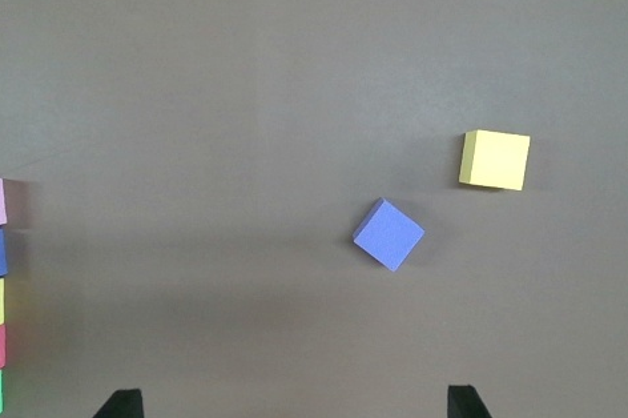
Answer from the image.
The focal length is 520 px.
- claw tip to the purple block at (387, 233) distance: 43.9 cm
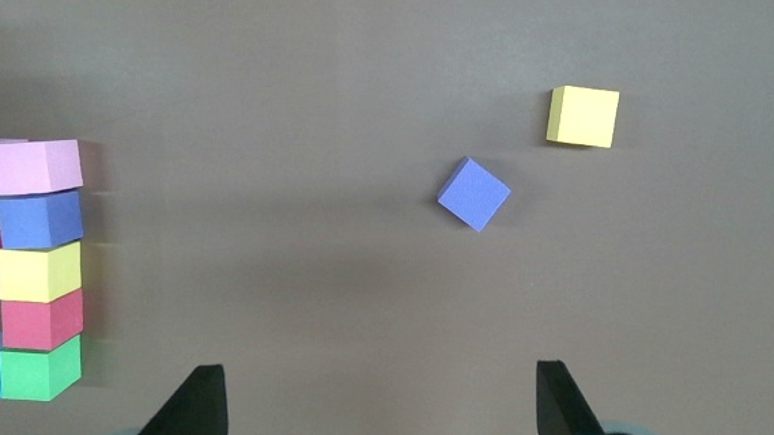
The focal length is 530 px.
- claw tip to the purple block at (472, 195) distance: 43.7 cm
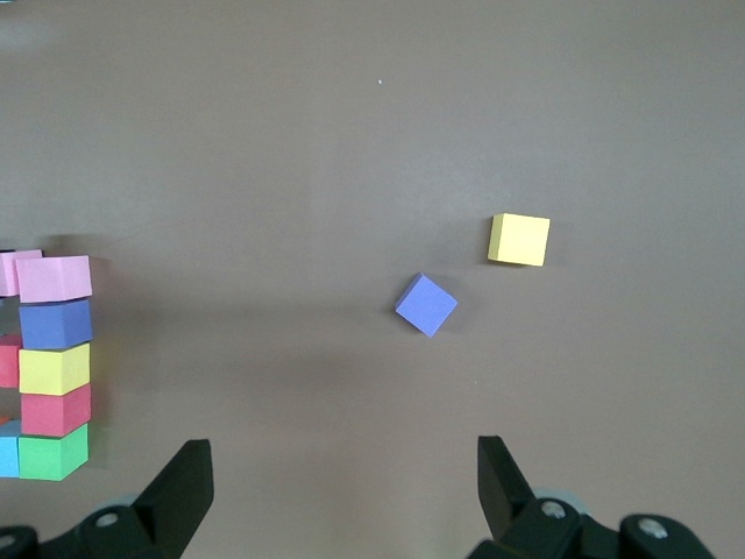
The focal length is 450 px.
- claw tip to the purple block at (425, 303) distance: 43.9 cm
